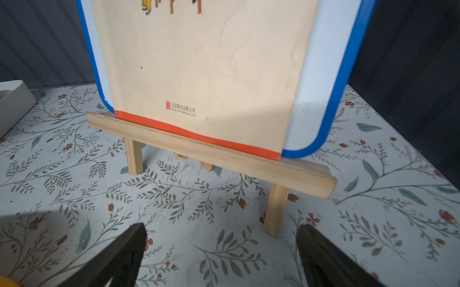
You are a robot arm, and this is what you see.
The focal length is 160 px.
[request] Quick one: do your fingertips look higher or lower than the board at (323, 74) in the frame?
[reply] The fingertips are lower in the frame.
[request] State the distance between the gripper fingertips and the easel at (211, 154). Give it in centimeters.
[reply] Around 5.4 cm to the easel at (211, 154).
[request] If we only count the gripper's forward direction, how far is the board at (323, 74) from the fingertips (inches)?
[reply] The board at (323, 74): 1.5 in.
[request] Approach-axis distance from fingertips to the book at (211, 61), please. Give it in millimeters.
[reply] Roughly 54 mm.
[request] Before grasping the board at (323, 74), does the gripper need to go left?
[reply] No
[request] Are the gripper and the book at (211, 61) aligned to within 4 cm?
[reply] No
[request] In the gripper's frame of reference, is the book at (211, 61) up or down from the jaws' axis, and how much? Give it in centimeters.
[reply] It's 8.4 cm up in the gripper's frame.
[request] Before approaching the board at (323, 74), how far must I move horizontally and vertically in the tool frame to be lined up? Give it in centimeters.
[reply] Shift 5.8 cm right and 7.8 cm up.
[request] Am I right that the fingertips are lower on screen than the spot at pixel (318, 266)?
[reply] No.
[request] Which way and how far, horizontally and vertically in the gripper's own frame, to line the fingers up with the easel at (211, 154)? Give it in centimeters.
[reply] You'd move 1.0 cm left and 2.1 cm up.
